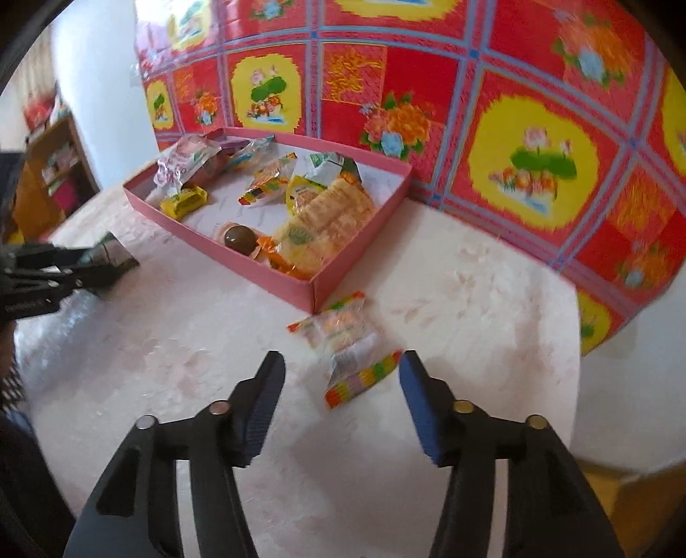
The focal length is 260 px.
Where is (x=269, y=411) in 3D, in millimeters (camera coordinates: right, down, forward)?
(-28, 46, 88)

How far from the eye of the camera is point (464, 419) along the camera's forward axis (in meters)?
0.07

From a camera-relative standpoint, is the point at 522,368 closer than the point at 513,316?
Yes

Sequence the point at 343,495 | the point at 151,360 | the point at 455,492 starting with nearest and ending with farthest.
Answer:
the point at 455,492 → the point at 343,495 → the point at 151,360

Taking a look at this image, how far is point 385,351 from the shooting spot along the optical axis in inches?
5.82

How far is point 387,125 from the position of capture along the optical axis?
211 millimetres

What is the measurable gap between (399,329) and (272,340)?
0.08 m

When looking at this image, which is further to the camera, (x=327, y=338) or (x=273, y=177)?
(x=273, y=177)

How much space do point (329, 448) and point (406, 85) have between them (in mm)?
266

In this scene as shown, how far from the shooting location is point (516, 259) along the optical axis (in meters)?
0.20

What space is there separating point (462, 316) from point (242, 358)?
141mm

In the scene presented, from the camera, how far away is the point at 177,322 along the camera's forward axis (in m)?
0.15

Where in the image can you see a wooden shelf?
(56,168)

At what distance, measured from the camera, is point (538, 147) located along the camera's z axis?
0.478 ft

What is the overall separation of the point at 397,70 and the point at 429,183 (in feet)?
0.38

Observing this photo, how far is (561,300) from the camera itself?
0.18 metres

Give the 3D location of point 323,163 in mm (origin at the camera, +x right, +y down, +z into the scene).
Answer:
(-17, -104, 203)

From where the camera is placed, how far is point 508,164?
0.17 meters
